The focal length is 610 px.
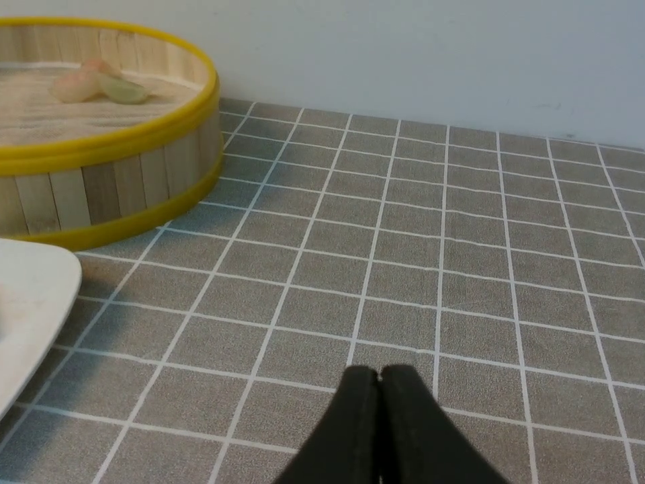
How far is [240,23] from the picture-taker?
57.0cm

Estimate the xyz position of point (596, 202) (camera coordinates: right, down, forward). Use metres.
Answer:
(0.225, -0.032, 0.490)

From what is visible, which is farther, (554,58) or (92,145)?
(554,58)

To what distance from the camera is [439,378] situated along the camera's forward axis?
1.056ft

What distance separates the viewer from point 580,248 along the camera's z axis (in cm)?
43.3

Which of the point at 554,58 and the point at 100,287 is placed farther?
the point at 554,58

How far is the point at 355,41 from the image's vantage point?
0.56 metres

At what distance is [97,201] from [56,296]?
75 mm

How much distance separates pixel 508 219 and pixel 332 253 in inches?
5.80

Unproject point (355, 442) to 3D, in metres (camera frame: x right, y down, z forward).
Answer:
(0.005, 0.028, 0.085)

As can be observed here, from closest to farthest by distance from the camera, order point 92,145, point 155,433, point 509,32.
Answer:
point 155,433
point 92,145
point 509,32

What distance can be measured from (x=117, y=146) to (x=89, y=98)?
0.16 m

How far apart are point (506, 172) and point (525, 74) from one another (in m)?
0.10

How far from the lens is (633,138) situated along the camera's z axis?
0.57 m

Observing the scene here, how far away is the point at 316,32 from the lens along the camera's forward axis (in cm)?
56.4

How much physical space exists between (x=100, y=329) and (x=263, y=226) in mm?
136

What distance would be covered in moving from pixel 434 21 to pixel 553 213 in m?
0.20

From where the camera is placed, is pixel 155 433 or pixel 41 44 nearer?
pixel 155 433

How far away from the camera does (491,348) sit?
34.3cm

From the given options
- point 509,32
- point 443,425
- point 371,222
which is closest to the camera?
point 443,425

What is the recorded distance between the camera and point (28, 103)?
19.90 inches

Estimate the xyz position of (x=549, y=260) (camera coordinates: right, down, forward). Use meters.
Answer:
(0.159, 0.013, 0.419)

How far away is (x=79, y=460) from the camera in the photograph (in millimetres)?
275
